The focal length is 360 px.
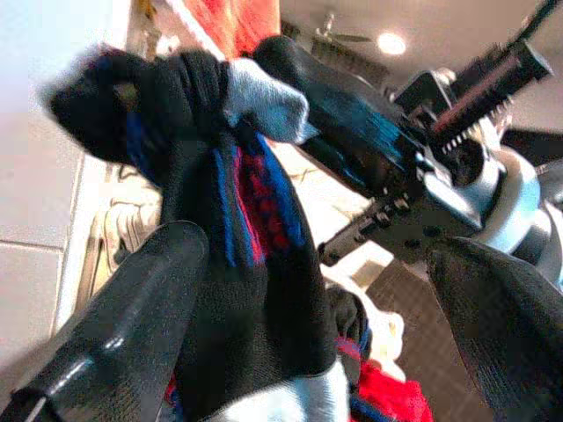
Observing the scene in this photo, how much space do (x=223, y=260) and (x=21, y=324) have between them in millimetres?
311

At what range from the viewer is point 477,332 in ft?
0.254

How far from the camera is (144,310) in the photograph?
6.4cm

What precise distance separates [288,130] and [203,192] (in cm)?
3.6

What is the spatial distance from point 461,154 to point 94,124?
13.3cm

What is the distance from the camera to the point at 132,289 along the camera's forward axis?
2.56 inches

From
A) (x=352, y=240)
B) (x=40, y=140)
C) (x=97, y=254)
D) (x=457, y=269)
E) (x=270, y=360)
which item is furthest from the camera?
(x=97, y=254)

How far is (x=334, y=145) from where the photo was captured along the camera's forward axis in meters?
0.135

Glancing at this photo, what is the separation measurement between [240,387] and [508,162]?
128 millimetres

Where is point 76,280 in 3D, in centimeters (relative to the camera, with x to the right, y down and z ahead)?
(-20.7, 6.6, 35.2)

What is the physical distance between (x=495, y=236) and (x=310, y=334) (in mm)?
75

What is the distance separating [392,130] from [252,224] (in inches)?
2.39

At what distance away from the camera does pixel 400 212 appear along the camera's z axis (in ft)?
0.428

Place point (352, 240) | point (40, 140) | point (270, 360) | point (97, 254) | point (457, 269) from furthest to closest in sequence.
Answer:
point (97, 254) → point (40, 140) → point (352, 240) → point (270, 360) → point (457, 269)

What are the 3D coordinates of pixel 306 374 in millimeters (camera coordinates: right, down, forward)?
(7, 48, 106)

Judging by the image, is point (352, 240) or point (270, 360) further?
point (352, 240)

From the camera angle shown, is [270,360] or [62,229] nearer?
[270,360]

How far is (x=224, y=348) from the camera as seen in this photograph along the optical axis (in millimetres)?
105

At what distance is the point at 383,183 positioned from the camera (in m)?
0.139

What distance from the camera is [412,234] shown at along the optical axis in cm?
13.6

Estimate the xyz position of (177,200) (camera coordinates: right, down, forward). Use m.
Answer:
(-0.034, -0.004, 0.112)

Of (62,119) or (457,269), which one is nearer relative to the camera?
(457,269)

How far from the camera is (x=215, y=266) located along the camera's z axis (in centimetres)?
10.8
